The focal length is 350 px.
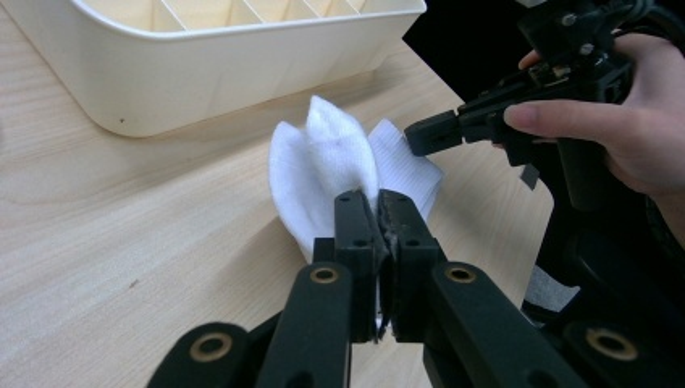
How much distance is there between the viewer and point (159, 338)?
0.509 ft

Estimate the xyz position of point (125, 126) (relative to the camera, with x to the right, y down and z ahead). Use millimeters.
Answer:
(-115, -36, 184)

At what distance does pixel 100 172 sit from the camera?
180mm

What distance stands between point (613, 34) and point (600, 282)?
0.218 metres

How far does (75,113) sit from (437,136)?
0.227 meters

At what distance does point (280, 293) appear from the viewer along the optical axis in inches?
7.66

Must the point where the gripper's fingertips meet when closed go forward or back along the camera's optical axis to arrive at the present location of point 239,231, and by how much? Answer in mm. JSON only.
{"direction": "forward", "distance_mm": 88}

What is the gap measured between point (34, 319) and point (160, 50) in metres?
0.120

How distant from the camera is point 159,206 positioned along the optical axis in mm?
186

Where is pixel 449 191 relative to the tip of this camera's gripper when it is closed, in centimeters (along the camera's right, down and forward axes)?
(9.1, -1.0, 21.5)

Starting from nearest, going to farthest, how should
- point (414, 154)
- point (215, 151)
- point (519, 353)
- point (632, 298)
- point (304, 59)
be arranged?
point (519, 353) < point (215, 151) < point (304, 59) < point (414, 154) < point (632, 298)

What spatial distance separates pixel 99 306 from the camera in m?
0.150

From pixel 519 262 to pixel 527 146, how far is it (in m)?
0.135

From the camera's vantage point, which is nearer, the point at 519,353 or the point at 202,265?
the point at 519,353

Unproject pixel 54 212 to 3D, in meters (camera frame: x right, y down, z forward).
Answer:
(-0.133, 0.008, 0.160)

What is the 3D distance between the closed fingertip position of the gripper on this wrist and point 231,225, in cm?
11.4

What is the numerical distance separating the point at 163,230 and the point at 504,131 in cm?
21.4

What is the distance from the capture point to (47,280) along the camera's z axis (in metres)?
0.146

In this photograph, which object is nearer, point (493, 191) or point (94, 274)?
point (94, 274)

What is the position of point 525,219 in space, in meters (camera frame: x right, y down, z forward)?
(0.194, 0.026, 0.371)

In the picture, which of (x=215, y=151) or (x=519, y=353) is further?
(x=215, y=151)

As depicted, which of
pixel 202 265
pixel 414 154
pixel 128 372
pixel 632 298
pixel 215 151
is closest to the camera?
pixel 128 372

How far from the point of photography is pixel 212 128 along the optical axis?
0.229 m

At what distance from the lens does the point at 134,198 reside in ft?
0.596

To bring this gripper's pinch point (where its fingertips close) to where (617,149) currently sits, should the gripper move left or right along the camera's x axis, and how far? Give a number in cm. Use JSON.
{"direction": "right", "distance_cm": 14.5}

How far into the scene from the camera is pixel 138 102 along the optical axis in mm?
172

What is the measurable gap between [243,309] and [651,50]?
272 millimetres
